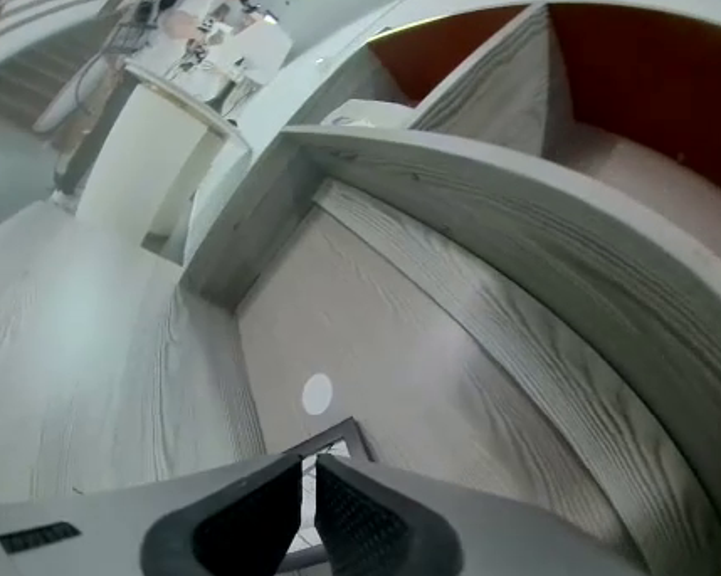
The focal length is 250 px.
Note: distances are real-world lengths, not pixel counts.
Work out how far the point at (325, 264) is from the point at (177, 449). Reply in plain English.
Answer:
Close to 30.7 centimetres.
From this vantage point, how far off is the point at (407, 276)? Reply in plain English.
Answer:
27.1 centimetres.
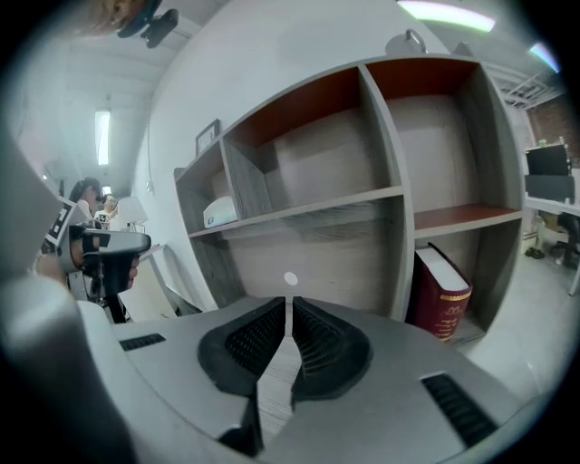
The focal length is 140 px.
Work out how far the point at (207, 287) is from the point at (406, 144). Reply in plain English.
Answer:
Close to 76.0 centimetres.
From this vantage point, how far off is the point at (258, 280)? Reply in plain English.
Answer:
52.6 centimetres.
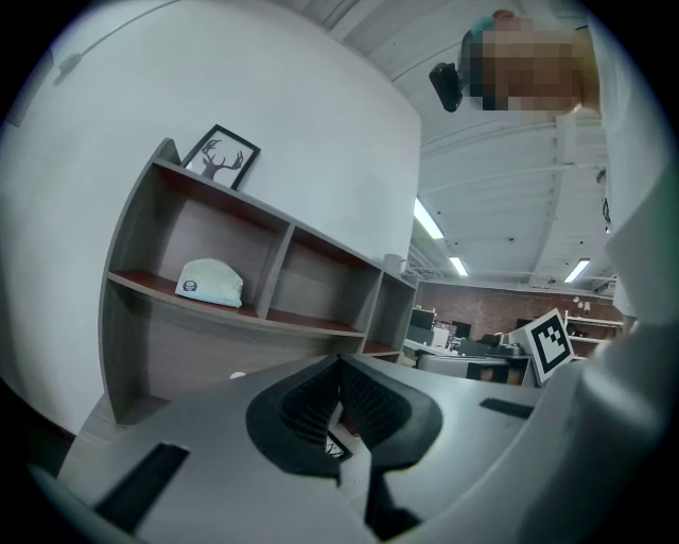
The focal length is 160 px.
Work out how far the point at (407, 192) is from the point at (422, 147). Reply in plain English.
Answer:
Close to 127.4 centimetres.
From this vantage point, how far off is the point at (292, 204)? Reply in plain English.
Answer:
44.9 centimetres.
